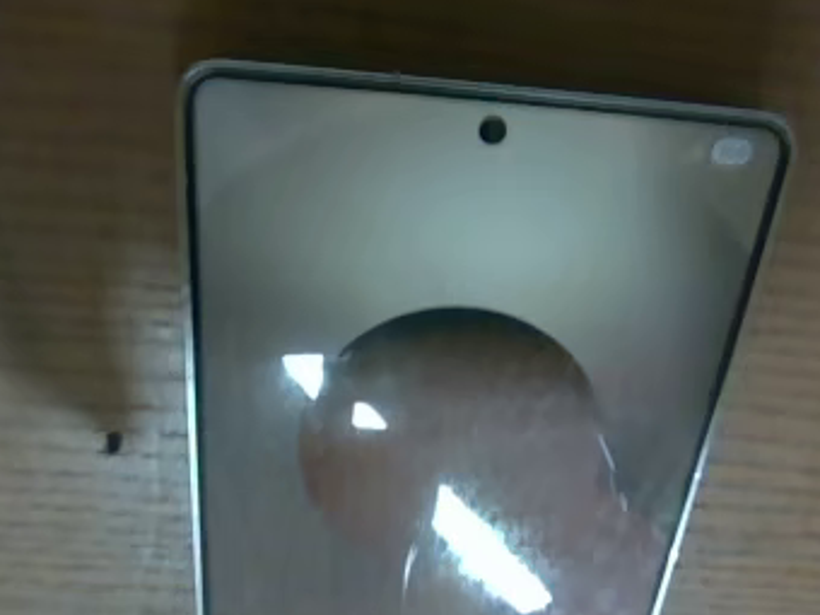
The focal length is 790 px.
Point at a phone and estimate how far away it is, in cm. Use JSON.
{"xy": [478, 247], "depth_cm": 10.2}
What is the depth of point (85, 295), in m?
0.111
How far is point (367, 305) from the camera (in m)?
0.105
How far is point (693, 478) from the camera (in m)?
0.120
